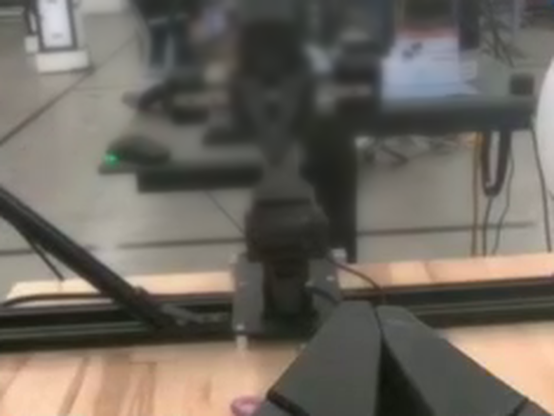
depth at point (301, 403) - 0.073 metres
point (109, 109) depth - 4.893 metres
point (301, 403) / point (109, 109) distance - 4.980 metres
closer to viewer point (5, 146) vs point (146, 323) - Point (146, 323)
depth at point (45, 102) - 4.637 metres
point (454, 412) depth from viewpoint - 0.072 metres
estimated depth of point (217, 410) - 0.728 metres
